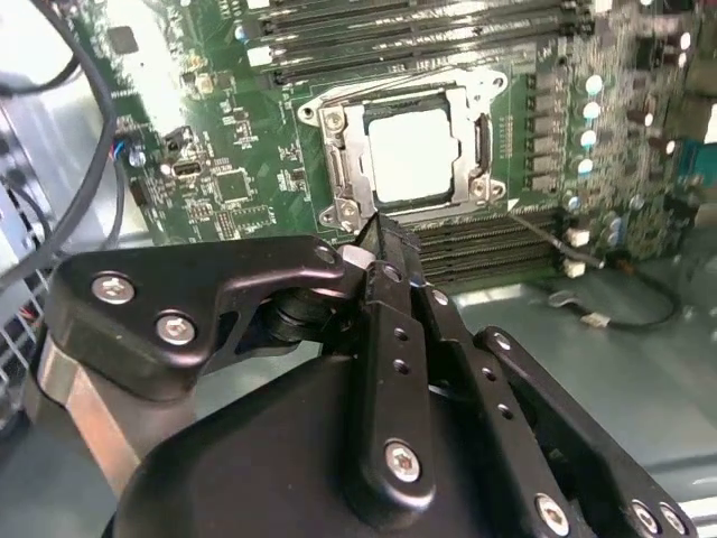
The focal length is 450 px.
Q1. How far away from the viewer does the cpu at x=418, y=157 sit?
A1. approximately 225 mm

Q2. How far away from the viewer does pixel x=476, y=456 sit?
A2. approximately 80 mm

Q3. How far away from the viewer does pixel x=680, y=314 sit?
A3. approximately 230 mm

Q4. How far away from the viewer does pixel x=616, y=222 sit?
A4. approximately 254 mm

